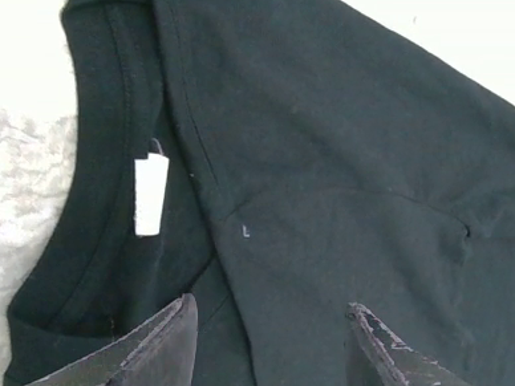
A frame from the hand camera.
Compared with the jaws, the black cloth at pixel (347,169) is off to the right.
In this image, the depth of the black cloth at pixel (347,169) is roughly 11.7 inches.
